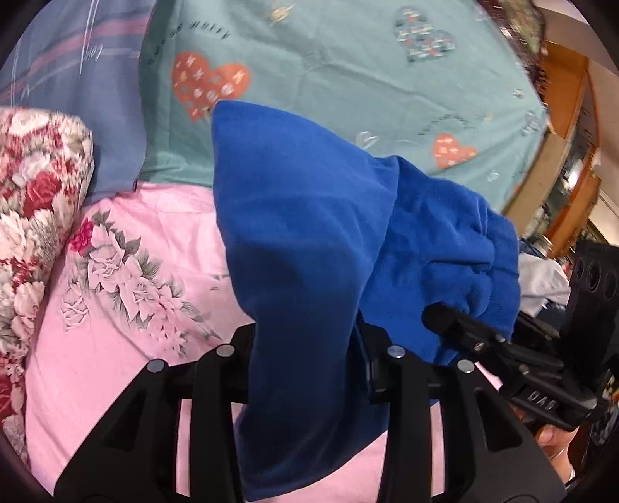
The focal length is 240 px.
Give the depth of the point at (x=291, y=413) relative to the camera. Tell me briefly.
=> It's roughly 6.7 cm from the lens.
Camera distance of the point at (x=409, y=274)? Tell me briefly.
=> It's roughly 12.7 cm from the lens.
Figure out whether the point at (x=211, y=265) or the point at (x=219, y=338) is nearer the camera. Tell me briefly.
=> That's the point at (x=219, y=338).
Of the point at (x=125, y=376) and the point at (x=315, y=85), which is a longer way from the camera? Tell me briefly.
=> It's the point at (x=315, y=85).
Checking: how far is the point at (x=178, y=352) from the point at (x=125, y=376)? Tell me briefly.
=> It's about 7.8 cm.
